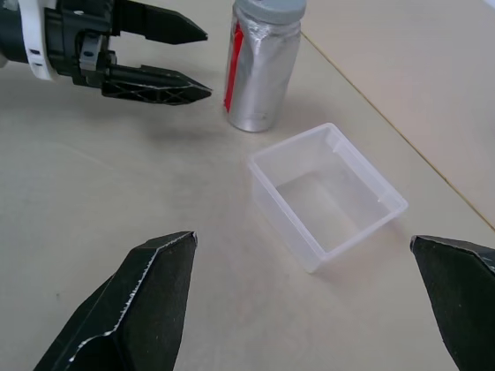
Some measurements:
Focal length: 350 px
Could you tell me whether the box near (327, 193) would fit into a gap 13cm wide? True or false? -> true
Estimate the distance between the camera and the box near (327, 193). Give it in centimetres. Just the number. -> 29
